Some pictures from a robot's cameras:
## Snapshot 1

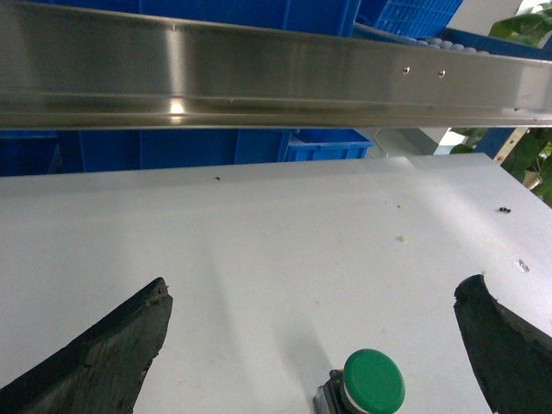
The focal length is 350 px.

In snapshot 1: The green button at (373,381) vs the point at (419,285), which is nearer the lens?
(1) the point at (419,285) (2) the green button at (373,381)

(2)

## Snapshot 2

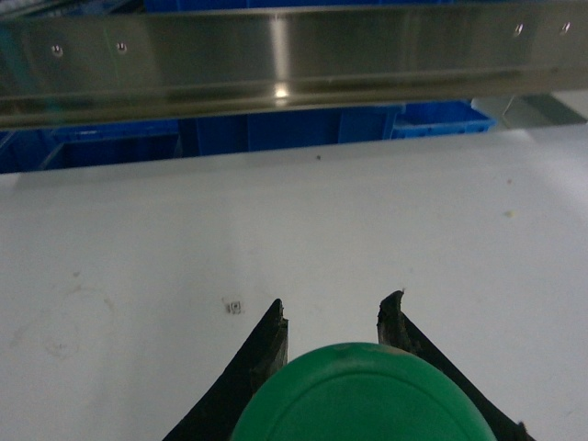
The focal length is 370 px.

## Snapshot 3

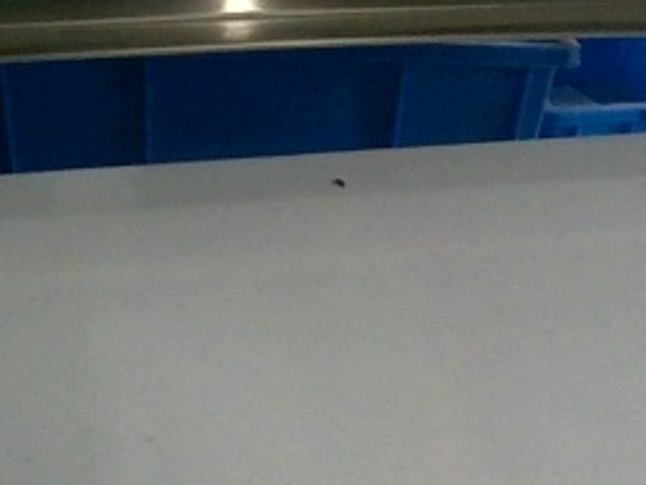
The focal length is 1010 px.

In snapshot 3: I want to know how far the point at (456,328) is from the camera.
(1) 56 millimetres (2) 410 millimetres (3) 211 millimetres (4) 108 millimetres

(2)

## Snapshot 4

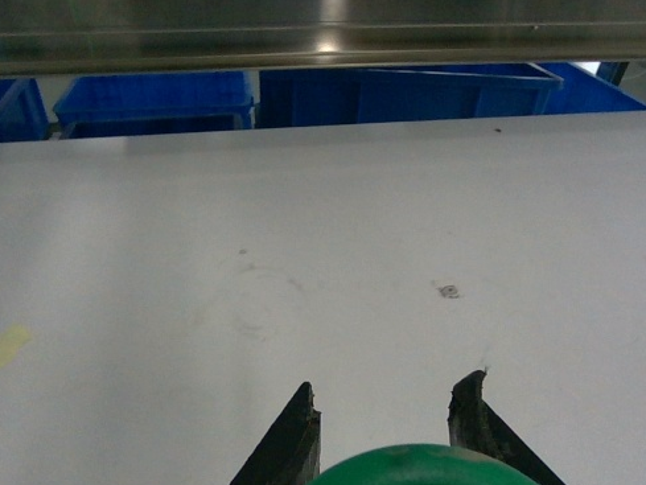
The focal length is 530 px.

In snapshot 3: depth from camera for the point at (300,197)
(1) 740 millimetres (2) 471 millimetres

(2)

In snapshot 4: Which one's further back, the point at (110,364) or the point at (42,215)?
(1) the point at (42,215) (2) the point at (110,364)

(1)

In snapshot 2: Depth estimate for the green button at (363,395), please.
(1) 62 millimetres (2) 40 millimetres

(1)

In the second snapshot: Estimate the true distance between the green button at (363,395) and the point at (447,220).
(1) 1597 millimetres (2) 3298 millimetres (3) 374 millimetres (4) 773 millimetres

(3)

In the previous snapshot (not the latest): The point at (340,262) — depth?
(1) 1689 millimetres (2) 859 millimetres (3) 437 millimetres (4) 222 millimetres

(3)

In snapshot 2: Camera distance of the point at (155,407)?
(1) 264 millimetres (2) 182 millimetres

(1)

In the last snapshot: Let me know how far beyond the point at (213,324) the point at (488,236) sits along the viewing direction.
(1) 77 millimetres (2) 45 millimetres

(1)

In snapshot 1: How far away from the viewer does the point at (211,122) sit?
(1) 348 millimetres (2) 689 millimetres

(1)

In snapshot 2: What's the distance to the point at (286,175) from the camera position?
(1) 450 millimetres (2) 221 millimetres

(1)

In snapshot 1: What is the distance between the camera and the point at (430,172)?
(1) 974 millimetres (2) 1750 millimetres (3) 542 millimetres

(3)

